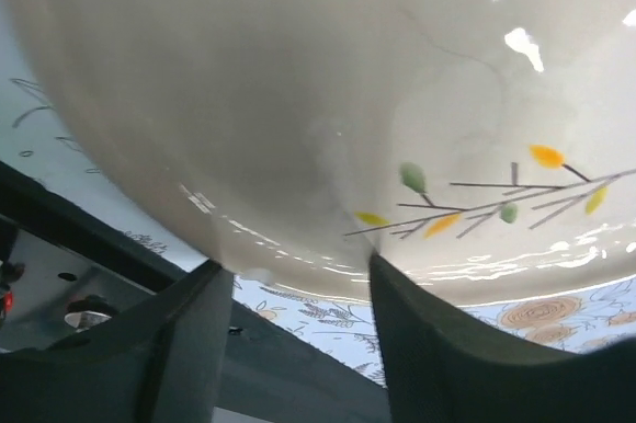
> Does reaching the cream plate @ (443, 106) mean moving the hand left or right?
right
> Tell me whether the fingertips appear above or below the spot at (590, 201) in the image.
below
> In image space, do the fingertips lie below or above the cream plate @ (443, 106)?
below
